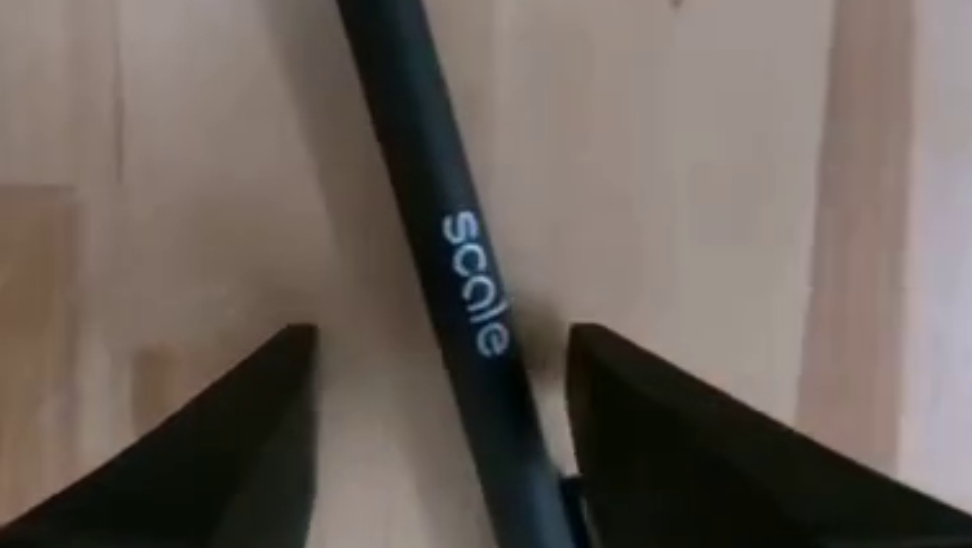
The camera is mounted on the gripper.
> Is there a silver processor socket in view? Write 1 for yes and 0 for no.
0
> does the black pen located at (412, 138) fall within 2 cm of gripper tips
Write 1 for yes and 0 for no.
0
